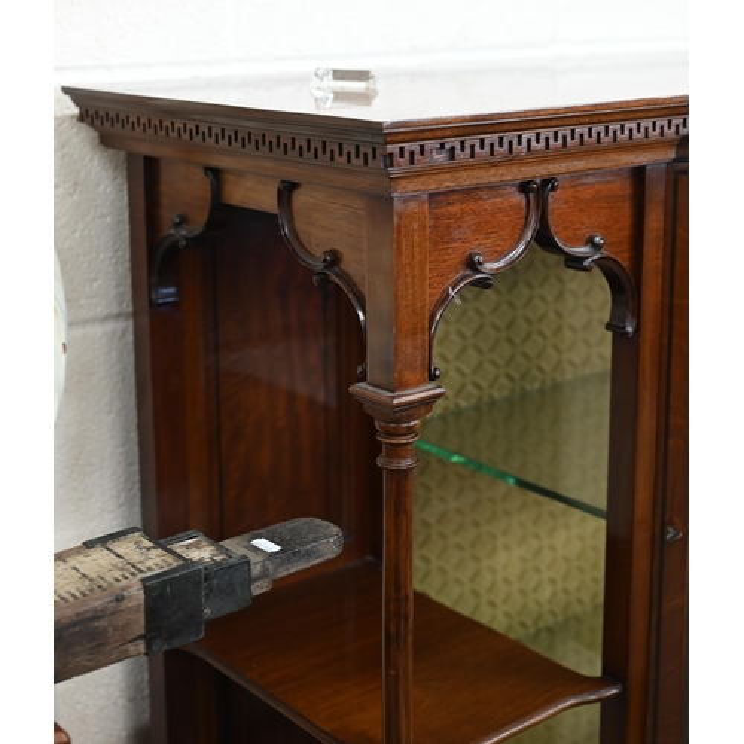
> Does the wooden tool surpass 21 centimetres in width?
nope
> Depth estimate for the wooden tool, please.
It's roughly 144 centimetres from the lens.
